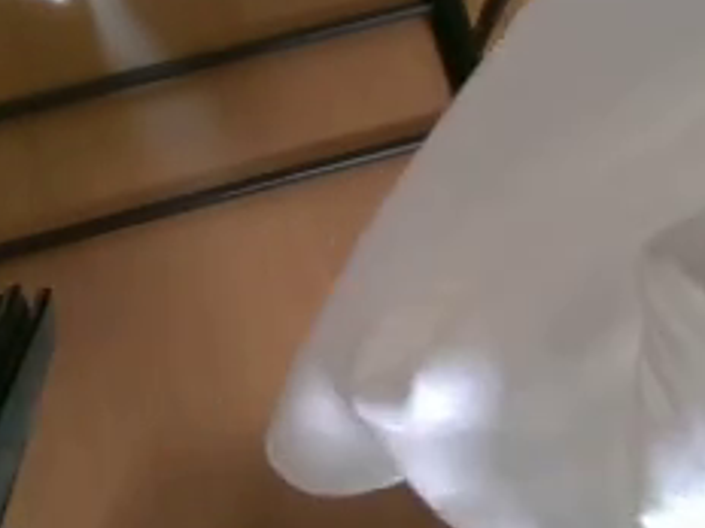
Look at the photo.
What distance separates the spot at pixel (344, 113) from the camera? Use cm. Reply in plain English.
About 120.6 cm from the camera.
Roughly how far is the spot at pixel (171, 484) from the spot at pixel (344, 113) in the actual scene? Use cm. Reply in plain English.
Around 47.8 cm.
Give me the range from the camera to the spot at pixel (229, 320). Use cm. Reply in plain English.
Depth: 113.8 cm.
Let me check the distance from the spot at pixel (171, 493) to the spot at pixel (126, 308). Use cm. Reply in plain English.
21.6 cm
